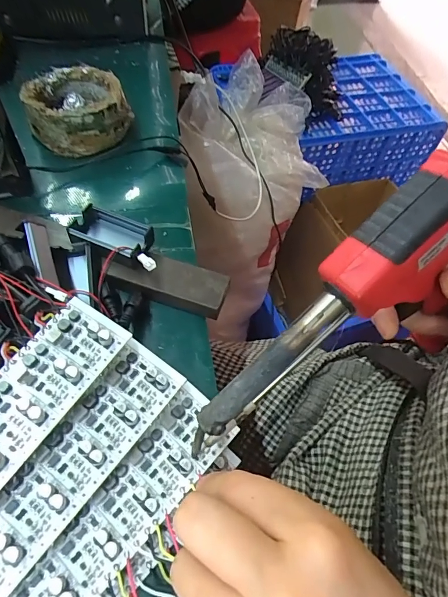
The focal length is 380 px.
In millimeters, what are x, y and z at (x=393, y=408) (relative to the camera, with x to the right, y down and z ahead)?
(136, 89, 307)

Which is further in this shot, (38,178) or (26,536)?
(38,178)

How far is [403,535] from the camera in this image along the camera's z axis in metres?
0.228

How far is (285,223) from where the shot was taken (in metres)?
0.768

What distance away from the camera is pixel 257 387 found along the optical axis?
6.84 inches

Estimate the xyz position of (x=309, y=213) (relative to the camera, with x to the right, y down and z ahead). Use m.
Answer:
(0.223, -0.223, 0.998)

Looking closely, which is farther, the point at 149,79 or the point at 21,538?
the point at 149,79

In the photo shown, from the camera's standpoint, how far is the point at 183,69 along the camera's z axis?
564 millimetres

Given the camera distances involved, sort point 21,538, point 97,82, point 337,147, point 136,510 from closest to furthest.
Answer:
point 21,538, point 136,510, point 97,82, point 337,147

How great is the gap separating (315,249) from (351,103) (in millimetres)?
433

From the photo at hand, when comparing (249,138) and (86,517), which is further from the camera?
(249,138)

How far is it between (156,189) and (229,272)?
38.6 centimetres

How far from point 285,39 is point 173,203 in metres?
0.841

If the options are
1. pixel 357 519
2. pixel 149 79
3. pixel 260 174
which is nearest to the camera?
pixel 357 519

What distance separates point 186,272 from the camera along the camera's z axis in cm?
26.7

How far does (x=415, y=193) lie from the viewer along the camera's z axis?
0.547ft

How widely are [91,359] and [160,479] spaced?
71mm

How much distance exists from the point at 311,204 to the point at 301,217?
0.152ft

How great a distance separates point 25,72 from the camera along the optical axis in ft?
1.347

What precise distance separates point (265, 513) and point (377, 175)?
1137 mm

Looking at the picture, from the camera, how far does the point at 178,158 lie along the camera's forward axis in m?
0.353

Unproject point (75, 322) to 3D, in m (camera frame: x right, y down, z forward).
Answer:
(-0.080, 0.013, 0.206)

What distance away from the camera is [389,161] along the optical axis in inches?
42.57
